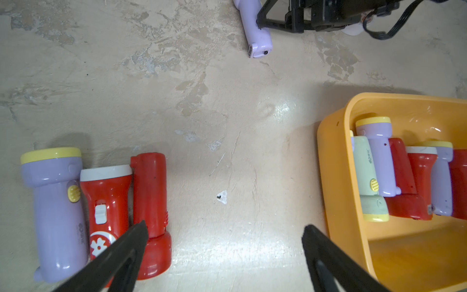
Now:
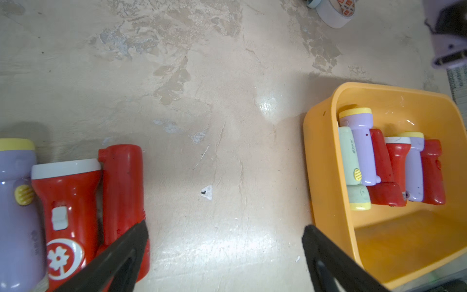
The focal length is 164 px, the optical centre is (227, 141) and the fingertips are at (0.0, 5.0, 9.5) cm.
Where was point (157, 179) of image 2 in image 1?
[178, 183]
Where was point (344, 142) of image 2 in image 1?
[360, 152]
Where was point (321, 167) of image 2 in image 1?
[335, 176]
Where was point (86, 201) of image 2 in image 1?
[120, 200]
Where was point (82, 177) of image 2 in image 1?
[117, 181]
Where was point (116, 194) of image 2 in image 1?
[144, 195]
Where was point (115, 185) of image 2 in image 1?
[143, 187]
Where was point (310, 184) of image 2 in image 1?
[324, 193]
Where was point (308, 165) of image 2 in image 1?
[321, 173]
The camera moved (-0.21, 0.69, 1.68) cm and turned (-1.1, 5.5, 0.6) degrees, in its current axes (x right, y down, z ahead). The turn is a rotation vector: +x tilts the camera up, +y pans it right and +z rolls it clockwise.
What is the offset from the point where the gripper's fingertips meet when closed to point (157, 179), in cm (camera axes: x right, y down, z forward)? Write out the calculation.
Same point in image 1: (178, 183)
Lens distortion: small
Without the rotation = (178, 183) rotated by (1.1, -5.5, -0.6) degrees = (161, 182)
Parallax in x = 161 − 157 = 4 px, too small to triangulate
Estimated depth ≈ 20.1 cm
Right of the camera ≈ -8.5 cm
Down from the camera ≈ 4.3 cm
Offset = (right, down, depth) − fingertips = (-8.5, 4.3, 20.1) − (0.0, 5.0, 9.5) = (-8.5, -0.7, 10.6) cm
Would the fingertips close on that exact spot? no
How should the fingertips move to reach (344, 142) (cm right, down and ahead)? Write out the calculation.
Same point in image 1: (360, 152)
Lens distortion: small
Without the rotation = (360, 152) rotated by (1.1, -5.5, -0.6) degrees = (336, 147)
Parallax in x = 336 − 344 = -8 px, too small to triangulate
Estimated depth ≈ 25.5 cm
Right of the camera ≈ 18.4 cm
Down from the camera ≈ 0.1 cm
Offset = (right, down, depth) − fingertips = (18.4, 0.1, 25.5) − (0.0, 5.0, 9.5) = (18.4, -4.9, 16.0) cm
Would the fingertips close on that exact spot? no
